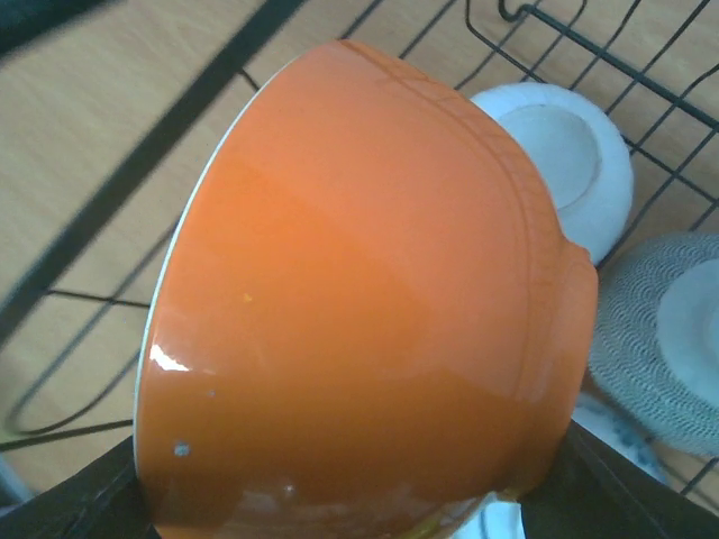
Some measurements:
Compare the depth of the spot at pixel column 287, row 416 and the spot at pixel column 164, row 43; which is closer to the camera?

the spot at pixel column 287, row 416

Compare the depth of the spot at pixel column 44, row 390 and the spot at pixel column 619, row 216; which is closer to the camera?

the spot at pixel column 619, row 216

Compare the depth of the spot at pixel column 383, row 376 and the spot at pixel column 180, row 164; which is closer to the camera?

the spot at pixel column 383, row 376

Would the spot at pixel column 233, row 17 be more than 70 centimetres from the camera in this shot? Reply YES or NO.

NO

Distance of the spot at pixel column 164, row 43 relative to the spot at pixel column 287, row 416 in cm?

37.6 centimetres

